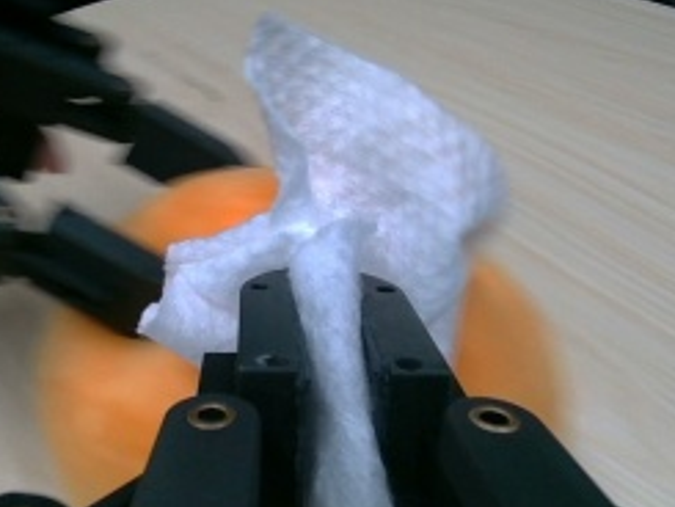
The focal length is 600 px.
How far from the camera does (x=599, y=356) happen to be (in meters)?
0.237

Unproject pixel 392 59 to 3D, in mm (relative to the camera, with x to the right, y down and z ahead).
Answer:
(35, -129, 413)

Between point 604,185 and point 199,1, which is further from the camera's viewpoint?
point 199,1

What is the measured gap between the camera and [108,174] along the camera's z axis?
0.308 meters

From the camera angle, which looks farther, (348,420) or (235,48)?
(235,48)

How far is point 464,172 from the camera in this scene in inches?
5.27

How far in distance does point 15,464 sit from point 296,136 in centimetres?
14.7

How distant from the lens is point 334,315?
91 mm

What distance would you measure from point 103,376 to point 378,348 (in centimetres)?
6.7

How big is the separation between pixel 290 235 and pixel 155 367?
40mm

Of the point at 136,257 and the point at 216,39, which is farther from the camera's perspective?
the point at 216,39

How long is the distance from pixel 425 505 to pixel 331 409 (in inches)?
0.67

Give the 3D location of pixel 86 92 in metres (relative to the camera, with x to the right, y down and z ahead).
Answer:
(-0.073, -0.047, 0.168)

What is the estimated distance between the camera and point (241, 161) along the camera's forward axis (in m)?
0.181

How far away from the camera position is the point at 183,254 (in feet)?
0.391

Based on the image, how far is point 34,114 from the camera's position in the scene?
0.558ft

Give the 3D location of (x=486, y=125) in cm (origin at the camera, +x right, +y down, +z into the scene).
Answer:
(8.2, -7.2, 35.5)

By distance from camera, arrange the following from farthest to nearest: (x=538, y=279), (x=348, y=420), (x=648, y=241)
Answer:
(x=648, y=241), (x=538, y=279), (x=348, y=420)

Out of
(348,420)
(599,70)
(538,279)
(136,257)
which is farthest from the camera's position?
(599,70)

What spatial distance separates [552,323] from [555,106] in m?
0.174

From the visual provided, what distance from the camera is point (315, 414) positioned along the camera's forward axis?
0.270ft

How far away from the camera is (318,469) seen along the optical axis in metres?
0.079

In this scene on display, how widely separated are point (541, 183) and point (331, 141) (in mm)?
208
